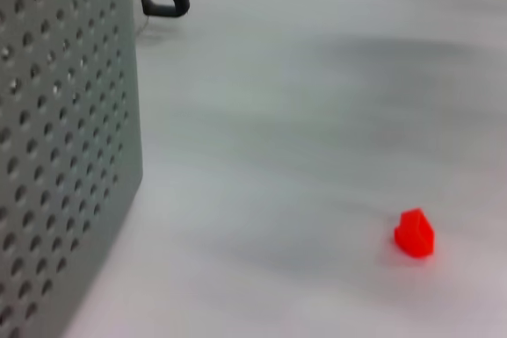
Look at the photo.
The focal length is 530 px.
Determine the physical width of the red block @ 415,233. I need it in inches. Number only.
0.7
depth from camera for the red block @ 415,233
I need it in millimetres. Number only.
241
